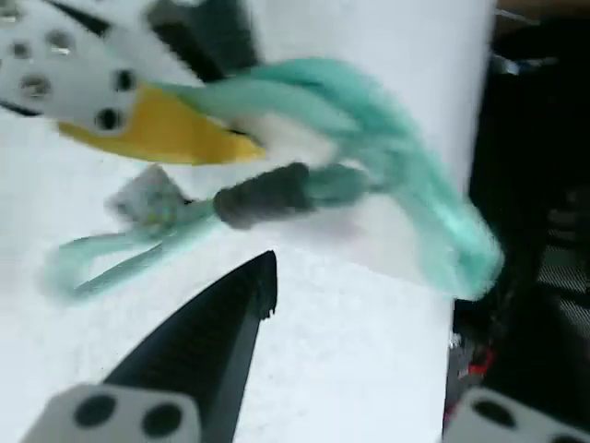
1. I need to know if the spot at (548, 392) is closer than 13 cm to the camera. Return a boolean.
True
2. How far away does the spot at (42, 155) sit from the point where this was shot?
About 25.6 cm
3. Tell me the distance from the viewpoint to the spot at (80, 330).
About 27.6 cm
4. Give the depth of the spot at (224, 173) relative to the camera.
About 32.7 cm
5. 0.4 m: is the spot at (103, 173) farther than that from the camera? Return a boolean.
False
